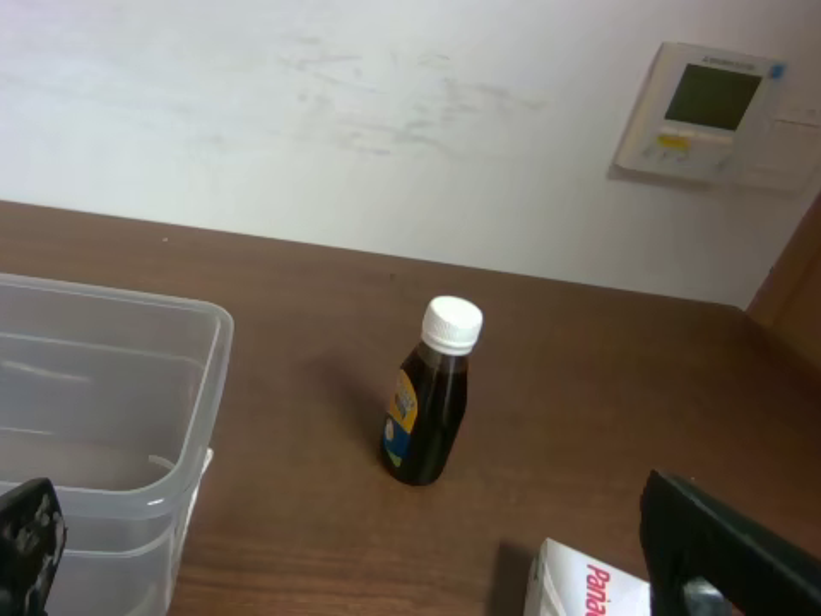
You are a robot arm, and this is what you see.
Work out how far the dark bottle at 425,418 is from the camera's viewpoint.
A: 1416 millimeters
B: 313 millimeters
C: 666 millimeters
D: 147 millimeters

B

Am I, at my fingertips, closer than 330 millimeters to the white cap at 455,317?
A: Yes
B: No

A

How far sideways must you move the gripper to be aligned with the dark bottle at 425,418?
A: right by 52 millimeters
B: left by 52 millimeters

A

